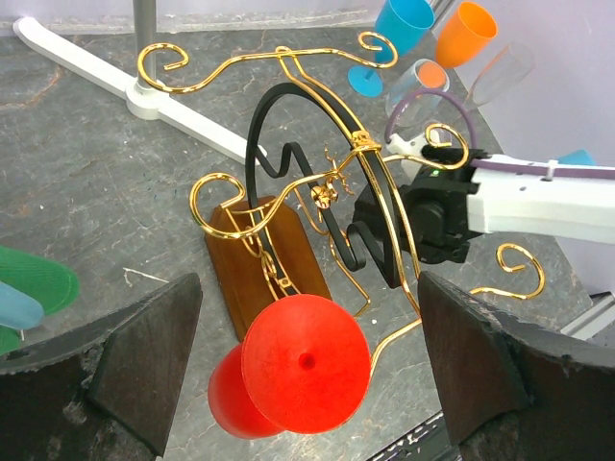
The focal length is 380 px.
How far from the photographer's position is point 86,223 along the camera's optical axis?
45.7 centimetres

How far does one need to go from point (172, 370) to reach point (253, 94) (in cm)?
57.0

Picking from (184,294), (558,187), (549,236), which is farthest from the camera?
(549,236)

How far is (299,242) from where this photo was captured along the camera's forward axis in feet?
1.75

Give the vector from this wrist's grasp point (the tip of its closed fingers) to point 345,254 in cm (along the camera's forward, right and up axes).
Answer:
(18.3, 3.1, -0.3)

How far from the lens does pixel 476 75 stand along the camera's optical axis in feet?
2.79

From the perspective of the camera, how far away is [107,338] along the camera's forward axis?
8.4 centimetres

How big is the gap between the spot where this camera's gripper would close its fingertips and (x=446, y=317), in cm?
5.5

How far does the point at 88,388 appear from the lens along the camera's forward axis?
75 mm

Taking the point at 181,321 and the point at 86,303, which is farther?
the point at 86,303

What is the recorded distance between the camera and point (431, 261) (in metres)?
0.42

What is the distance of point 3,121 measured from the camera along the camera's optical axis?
1.533 feet

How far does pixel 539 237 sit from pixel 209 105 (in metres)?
0.66

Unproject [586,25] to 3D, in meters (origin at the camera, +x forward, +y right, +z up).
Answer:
(0.651, 0.479, 0.358)

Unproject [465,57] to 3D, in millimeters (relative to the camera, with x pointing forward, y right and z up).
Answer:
(657, 269, 305)

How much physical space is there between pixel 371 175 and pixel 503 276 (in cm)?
50.6

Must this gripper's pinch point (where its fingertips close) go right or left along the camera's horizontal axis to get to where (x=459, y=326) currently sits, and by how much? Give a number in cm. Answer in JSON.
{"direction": "right", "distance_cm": 4.4}

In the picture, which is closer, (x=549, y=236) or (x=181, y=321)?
(x=181, y=321)

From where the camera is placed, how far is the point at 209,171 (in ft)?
1.77

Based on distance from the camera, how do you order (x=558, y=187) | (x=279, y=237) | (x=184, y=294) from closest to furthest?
(x=184, y=294) < (x=558, y=187) < (x=279, y=237)

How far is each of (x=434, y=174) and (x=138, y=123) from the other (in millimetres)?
413

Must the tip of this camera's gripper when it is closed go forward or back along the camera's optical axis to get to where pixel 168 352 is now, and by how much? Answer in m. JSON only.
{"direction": "back", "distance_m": 0.034}

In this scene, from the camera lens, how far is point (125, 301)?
440 millimetres

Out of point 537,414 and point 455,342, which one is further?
point 455,342

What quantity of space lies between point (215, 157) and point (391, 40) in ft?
1.10

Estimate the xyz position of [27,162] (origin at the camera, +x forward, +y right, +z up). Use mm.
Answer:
(460, -355, 83)

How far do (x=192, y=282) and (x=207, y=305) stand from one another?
350mm
